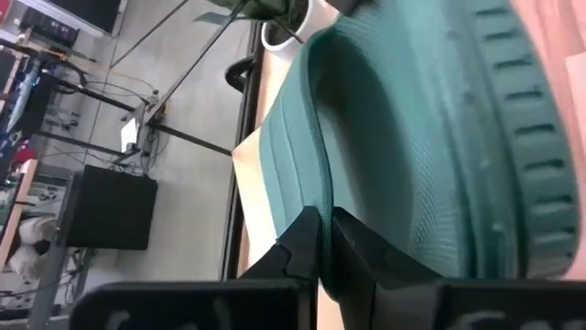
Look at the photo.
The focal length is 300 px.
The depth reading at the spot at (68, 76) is 2.61 metres.
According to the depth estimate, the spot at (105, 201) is 2.21 metres from the camera.
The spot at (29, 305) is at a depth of 2.25 metres.
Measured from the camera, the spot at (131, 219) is 2.32 metres away.
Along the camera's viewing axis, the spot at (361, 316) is 0.07 metres out.
